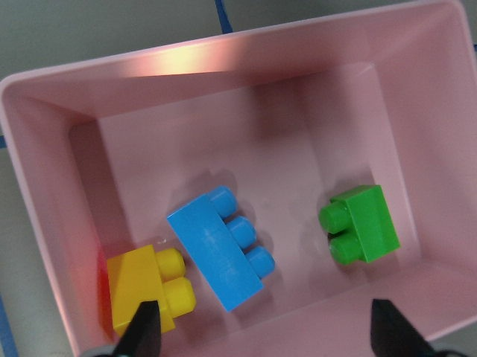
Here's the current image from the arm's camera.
object length the blue block at (214, 243): 0.094 meters
est. distance the blue block at (214, 243) to the yellow block at (143, 274): 0.062 meters
grip width for the blue block at (214, 243): 0.056 meters
the blue block at (214, 243) z distance from camera: 0.283 meters
